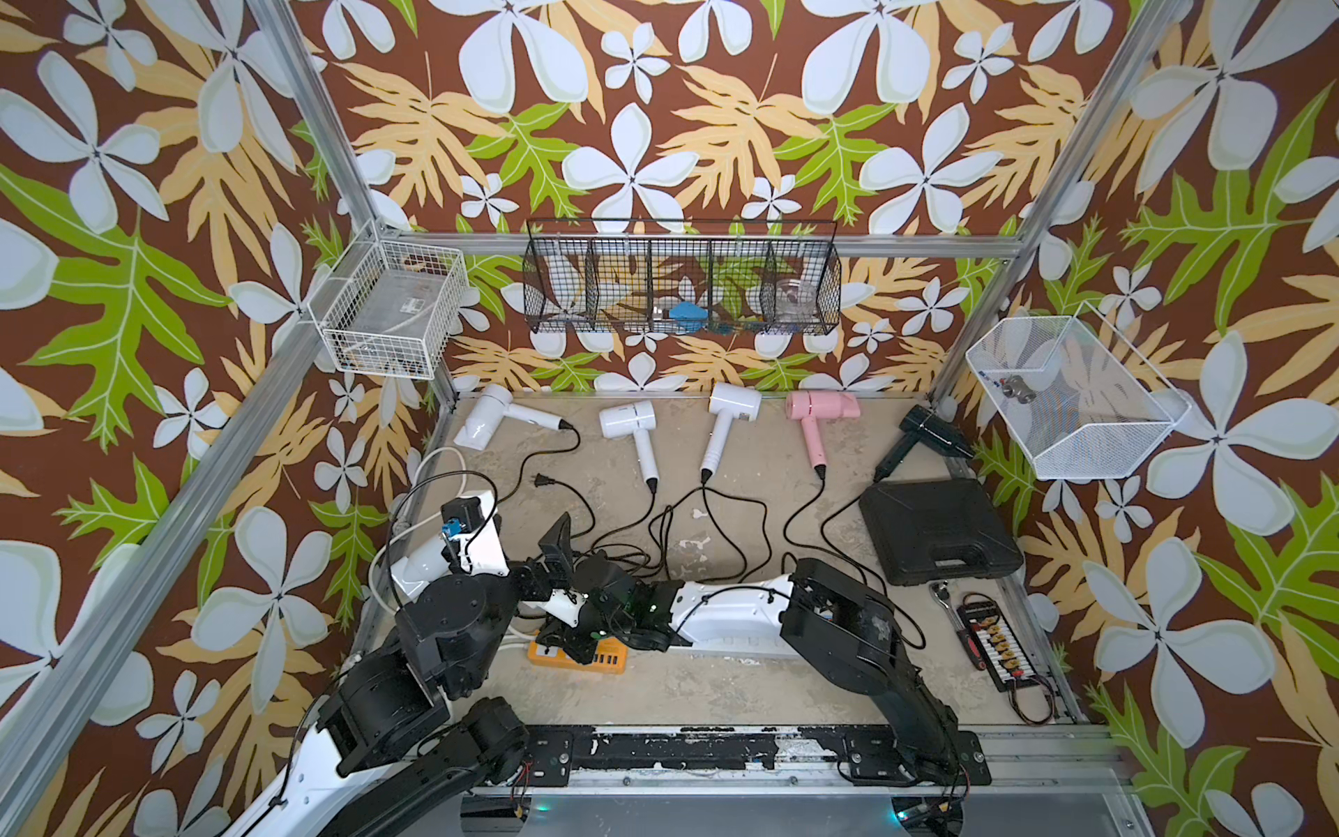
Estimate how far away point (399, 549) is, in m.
1.03
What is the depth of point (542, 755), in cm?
75.7
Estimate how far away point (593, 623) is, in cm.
73.7
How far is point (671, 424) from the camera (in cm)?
117.8
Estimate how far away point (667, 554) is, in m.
0.96
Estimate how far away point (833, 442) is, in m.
1.15
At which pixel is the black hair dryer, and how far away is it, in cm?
(925, 425), 110.9 cm
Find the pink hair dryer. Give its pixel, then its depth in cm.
(807, 406), 113.5 cm
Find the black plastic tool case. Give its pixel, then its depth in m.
(921, 532), 0.935 m
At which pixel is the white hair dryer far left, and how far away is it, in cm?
(493, 404), 114.6 cm
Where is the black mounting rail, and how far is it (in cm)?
(546, 756), 75.6 cm
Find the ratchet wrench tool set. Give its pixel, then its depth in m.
(994, 647), 0.849 m
